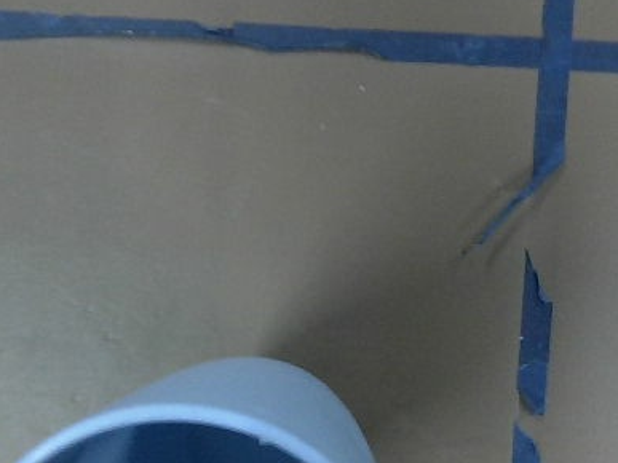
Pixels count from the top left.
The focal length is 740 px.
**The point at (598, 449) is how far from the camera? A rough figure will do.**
about 240 millimeters

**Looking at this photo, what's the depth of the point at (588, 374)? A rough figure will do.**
about 240 millimeters

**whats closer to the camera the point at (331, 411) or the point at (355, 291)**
the point at (331, 411)

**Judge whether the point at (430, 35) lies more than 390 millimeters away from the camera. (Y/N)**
N

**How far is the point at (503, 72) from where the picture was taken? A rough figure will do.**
about 241 millimeters

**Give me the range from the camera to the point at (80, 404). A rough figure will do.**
about 254 millimeters

